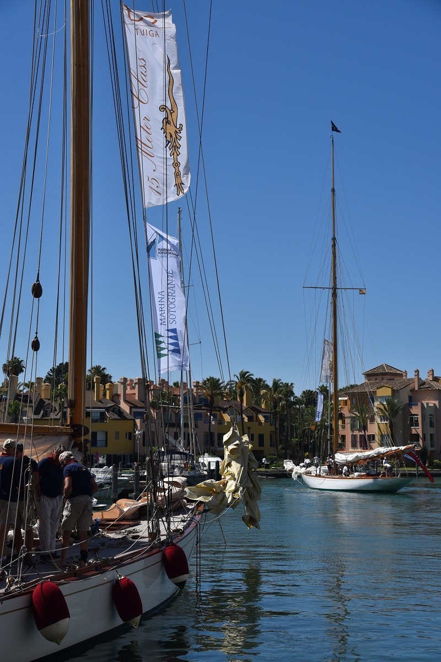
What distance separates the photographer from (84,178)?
14484 millimetres

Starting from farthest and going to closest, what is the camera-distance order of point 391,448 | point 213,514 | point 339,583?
point 391,448, point 339,583, point 213,514

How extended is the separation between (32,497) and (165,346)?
86.5 ft

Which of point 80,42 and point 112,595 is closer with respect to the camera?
point 112,595

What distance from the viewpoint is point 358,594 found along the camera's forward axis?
16.1 meters

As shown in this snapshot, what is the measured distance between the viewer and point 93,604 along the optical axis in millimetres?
10211

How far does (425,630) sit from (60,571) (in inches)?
271

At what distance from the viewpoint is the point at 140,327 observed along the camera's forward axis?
14.5 metres

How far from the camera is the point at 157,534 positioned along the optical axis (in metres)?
13.2

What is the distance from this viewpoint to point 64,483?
11.8 metres

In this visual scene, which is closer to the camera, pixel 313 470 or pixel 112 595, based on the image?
pixel 112 595

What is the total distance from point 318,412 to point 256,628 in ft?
186

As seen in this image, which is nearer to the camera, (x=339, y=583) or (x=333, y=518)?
(x=339, y=583)

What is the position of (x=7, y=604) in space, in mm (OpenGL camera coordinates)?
(-2435, -3127, -8359)

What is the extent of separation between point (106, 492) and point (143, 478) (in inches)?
130

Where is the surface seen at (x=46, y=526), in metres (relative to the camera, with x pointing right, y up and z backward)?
(-2.69, -3.02, -11.30)

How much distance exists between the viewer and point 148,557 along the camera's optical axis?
1219 cm

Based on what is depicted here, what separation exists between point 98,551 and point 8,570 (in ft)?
7.56

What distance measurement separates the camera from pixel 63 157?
17047 mm

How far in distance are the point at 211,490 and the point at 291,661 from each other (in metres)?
3.78

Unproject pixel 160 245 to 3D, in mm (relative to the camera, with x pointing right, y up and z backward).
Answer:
(-2918, 4155, -35688)

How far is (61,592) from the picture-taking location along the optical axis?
355 inches

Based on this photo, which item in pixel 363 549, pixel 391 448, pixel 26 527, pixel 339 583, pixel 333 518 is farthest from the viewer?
pixel 391 448
